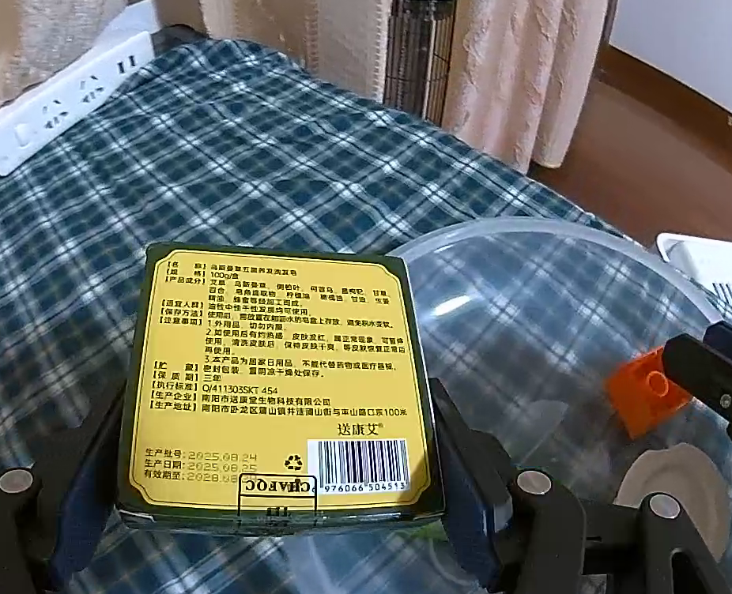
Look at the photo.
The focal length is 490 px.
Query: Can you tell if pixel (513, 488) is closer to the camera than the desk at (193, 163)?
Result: yes
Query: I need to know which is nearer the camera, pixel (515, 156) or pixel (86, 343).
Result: pixel (86, 343)
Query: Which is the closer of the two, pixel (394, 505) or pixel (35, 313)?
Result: pixel (394, 505)
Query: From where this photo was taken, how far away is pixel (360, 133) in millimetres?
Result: 324 millimeters
